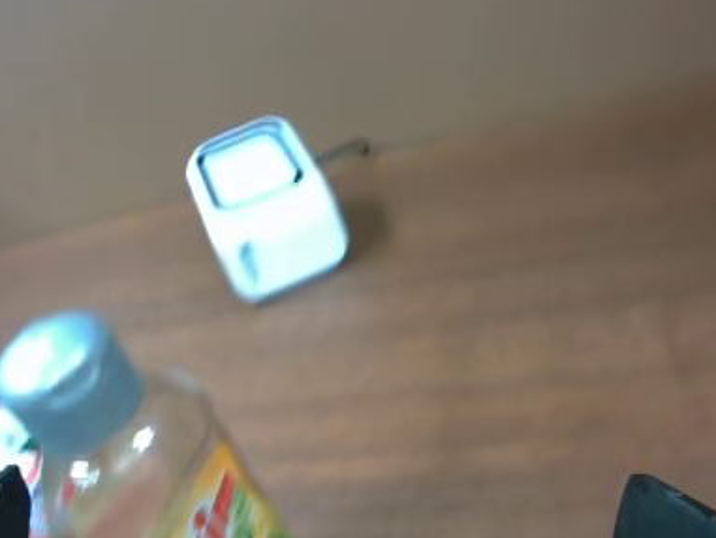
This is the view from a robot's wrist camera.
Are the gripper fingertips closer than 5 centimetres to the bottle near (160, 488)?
no
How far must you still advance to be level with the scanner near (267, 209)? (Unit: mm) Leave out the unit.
342
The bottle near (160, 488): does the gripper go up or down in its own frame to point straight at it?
down
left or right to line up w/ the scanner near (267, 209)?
left
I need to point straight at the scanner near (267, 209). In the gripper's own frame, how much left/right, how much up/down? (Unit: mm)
left 41 and down 64
